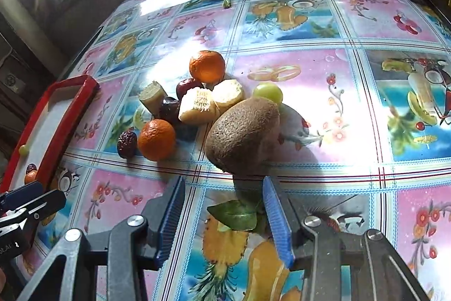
If the brown kiwi tows the orange located at (157, 136) behind it, which way is the pair heading in the image, right or left?
Answer: right
If the robot turns its camera a little to the left, does the orange located at (157, 136) move toward the middle of the view?
Answer: yes
